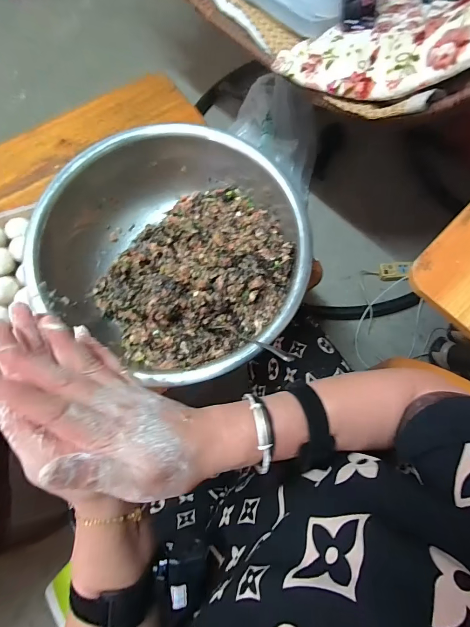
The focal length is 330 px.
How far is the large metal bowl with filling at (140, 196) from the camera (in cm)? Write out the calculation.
Opposite edges: (23, 254), (312, 254)
Actual span ≈ 44.2 cm
Apparent span = 312 - 23 = 289 px
Depth = focal length × actual span / apparent span = 330 × 44.2 / 289 = 50.5 cm
